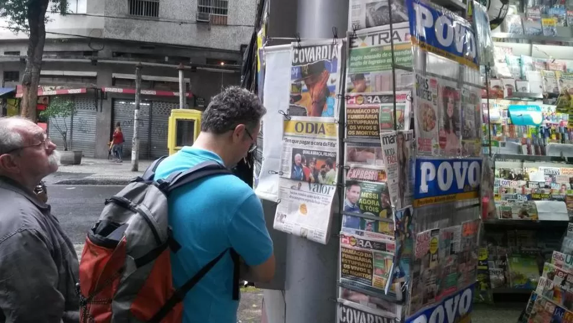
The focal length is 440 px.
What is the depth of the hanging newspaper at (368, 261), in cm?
204.9
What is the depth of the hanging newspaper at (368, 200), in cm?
204.7
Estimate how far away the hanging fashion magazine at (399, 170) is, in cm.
188.0
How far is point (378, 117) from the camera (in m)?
2.029
